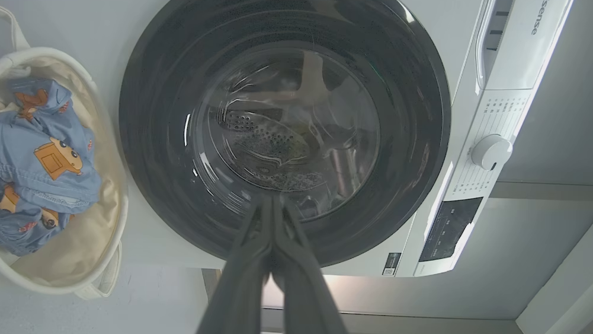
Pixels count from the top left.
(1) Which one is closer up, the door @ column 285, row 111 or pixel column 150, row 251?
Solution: I'd say the door @ column 285, row 111.
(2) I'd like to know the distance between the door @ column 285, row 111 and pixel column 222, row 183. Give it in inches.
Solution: Straight line: 6.9 in.
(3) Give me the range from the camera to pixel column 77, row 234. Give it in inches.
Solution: Roughly 17.1 in from the viewpoint.
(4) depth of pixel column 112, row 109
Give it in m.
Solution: 0.433 m.
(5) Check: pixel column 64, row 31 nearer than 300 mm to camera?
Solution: No.
